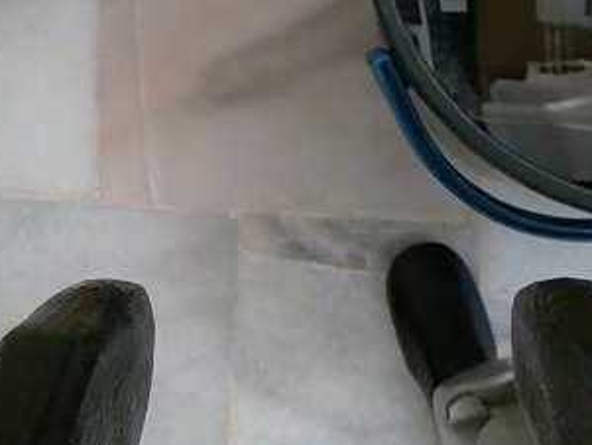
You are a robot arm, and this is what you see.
Can you tell how far the spot at pixel (x=32, y=50) is from the camera? Report lengths in cm.

Measured from the camera, the spot at pixel (x=32, y=50) is 69.0 cm away.

If I'm looking through this camera, how far away is the spot at pixel (x=170, y=60)? Report lengths in cm.

The depth of the spot at pixel (x=170, y=60) is 67.9 cm.

What is the depth value of the spot at pixel (x=305, y=154)? Report lengths in cm.

Along the camera's viewing axis, the spot at pixel (x=305, y=154) is 66.3 cm out.

which one is more distant the spot at pixel (x=8, y=294) or the spot at pixel (x=545, y=373)

Of the spot at pixel (x=8, y=294) and the spot at pixel (x=545, y=373), the more distant from the viewpoint is the spot at pixel (x=8, y=294).

How much further away from here is the spot at pixel (x=103, y=56) than the spot at pixel (x=581, y=227)? Report lengths in cm.

The additional distance from the camera to the spot at pixel (x=103, y=56), beyond the spot at pixel (x=581, y=227), is 24.5 cm.

